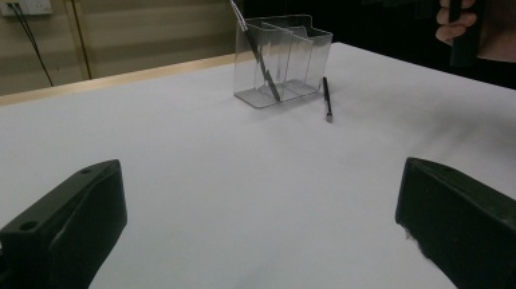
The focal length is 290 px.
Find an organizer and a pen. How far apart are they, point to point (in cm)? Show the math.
Organizer: pixel (294, 44), depth ~ 36.0 cm
Pen: pixel (325, 83), depth ~ 46.4 cm
Difference in the image plane ~ 7.5 cm
Depth difference = 46.4 - 36.0 = 10.4 cm
Straight-line distance = sqrt(difference in the image plane**2 + depth difference**2) = sqrt(7.5**2 + 10.4**2) = 12.8 cm
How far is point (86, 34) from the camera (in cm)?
131.7
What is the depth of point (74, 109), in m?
0.358
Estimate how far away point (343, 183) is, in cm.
26.9
